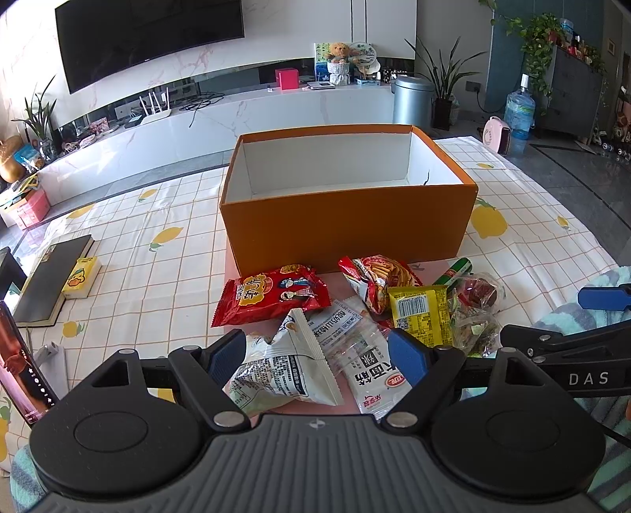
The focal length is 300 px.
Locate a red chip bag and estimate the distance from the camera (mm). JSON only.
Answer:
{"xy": [379, 279], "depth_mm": 293}

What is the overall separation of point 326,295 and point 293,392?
4.57 inches

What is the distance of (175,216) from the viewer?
48.0cm

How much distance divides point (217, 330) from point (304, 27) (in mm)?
1918

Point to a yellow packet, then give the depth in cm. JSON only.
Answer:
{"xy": [421, 313], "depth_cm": 28.0}

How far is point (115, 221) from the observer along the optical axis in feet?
1.58

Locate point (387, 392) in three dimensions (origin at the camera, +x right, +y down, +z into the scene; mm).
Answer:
(65, 118, 246)

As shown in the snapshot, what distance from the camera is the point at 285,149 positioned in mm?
457

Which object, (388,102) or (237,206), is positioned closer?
(237,206)

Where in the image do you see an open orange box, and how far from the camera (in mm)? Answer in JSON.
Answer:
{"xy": [346, 221], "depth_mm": 316}

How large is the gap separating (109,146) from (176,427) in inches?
78.09

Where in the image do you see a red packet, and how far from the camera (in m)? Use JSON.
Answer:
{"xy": [273, 293], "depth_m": 0.304}

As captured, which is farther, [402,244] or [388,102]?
[388,102]

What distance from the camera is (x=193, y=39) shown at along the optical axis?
4.058 feet

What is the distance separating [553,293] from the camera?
1.063 ft

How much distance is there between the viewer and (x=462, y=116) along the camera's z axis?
2.08 metres

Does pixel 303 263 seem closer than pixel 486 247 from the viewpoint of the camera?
Yes

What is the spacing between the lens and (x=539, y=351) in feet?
0.40

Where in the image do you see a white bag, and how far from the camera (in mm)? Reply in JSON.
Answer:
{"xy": [280, 367], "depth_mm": 214}

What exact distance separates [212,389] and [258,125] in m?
1.79

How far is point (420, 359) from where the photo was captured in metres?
0.10

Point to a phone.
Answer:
[20, 367]

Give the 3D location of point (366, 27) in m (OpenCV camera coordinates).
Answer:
(0.335, -1.581, 1.474)
